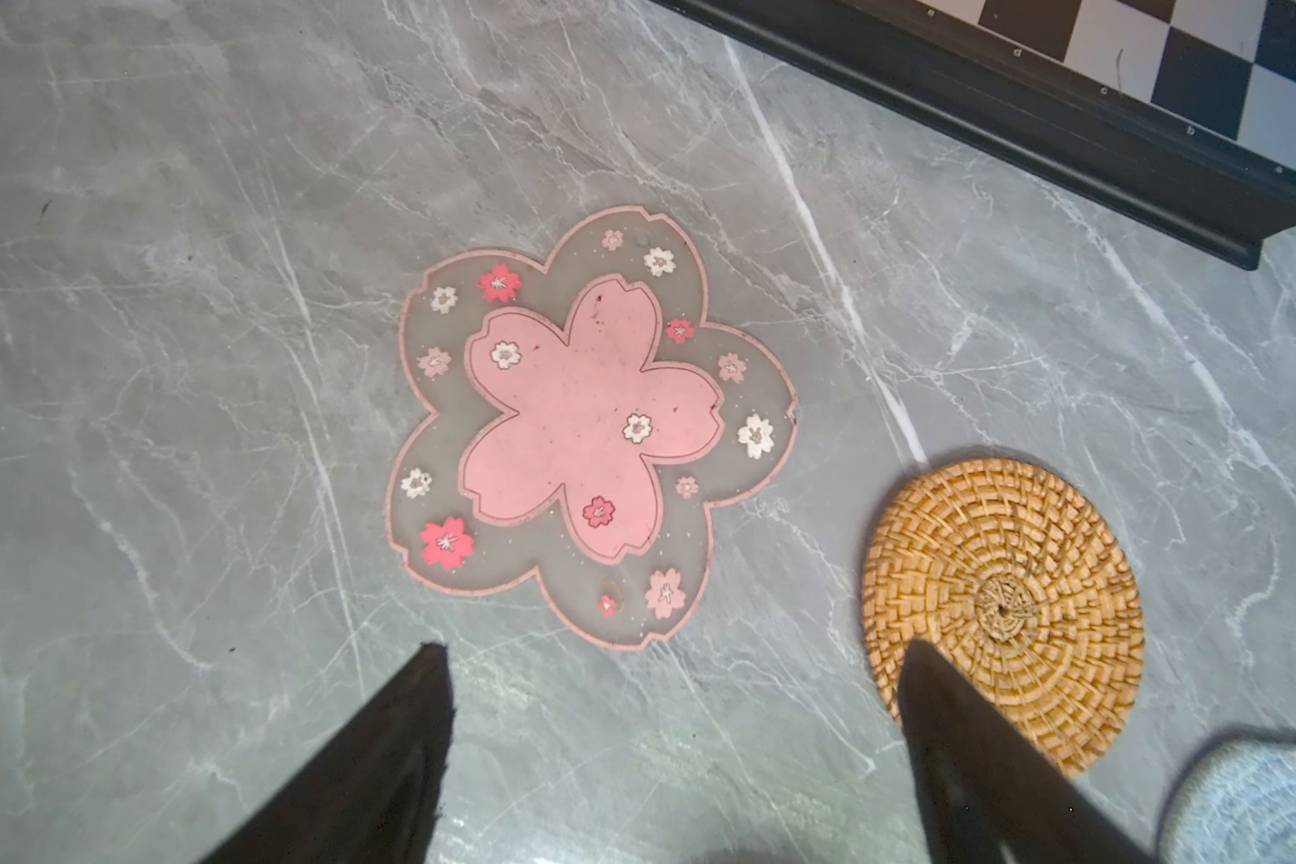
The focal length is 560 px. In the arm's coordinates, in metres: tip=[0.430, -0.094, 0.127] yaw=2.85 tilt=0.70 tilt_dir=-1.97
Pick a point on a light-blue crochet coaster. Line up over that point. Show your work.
Light-blue crochet coaster: at (1282, 809)
Where the gripper would land: (644, 582)
Offset right in the picture ~ 0.231 m
Offset up in the picture ~ -0.076 m
Picture right, in the arm's axes = (cos(yaw), sin(yaw)) = (cos(2.85), sin(2.85)) = (-0.958, 0.287)
Picture up, in the arm's axes = (-sin(yaw), cos(yaw)) = (-0.287, -0.958)
Move = offset right * picture right + offset up * picture up = 0.231 * (-0.958, 0.287) + (-0.076) * (-0.287, -0.958) = (-0.199, 0.139) m
New position = tip + move = (0.430, -0.094) + (-0.199, 0.139) = (0.231, 0.045) m
Distance to move = sqrt((-0.199)**2 + 0.139**2) = 0.243 m
Lined up before moving (within 0.02 m)? 0.243 >= 0.02, so no
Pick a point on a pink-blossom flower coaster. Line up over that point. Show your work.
Pink-blossom flower coaster: at (594, 429)
Where the gripper would land: (644, 582)
Offset right in the picture ~ -0.020 m
Offset up in the picture ~ 0.052 m
Picture right, in the arm's axes = (cos(yaw), sin(yaw)) = (cos(2.85), sin(2.85)) = (-0.958, 0.287)
Picture up, in the arm's axes = (-sin(yaw), cos(yaw)) = (-0.287, -0.958)
Move = offset right * picture right + offset up * picture up = -0.020 * (-0.958, 0.287) + 0.052 * (-0.287, -0.958) = (0.004, -0.056) m
New position = tip + move = (0.430, -0.094) + (0.004, -0.056) = (0.434, -0.150) m
Distance to move = sqrt(0.004**2 + (-0.056)**2) = 0.056 m
Lined up before moving (within 0.02 m)? 0.056 >= 0.02, so no
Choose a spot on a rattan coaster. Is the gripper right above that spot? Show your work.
Rattan coaster: at (1014, 601)
Where the gripper would land: (644, 582)
Offset right in the picture ~ 0.136 m
Offset up in the picture ~ -0.008 m
Picture right, in the arm's axes = (cos(yaw), sin(yaw)) = (cos(2.85), sin(2.85)) = (-0.958, 0.287)
Picture up, in the arm's axes = (-sin(yaw), cos(yaw)) = (-0.287, -0.958)
Move = offset right * picture right + offset up * picture up = 0.136 * (-0.958, 0.287) + (-0.008) * (-0.287, -0.958) = (-0.128, 0.047) m
New position = tip + move = (0.430, -0.094) + (-0.128, 0.047) = (0.302, -0.047) m
Distance to move = sqrt((-0.128)**2 + 0.047**2) = 0.136 m
Lined up (within 0.02 m)? 0.136 >= 0.02, so no
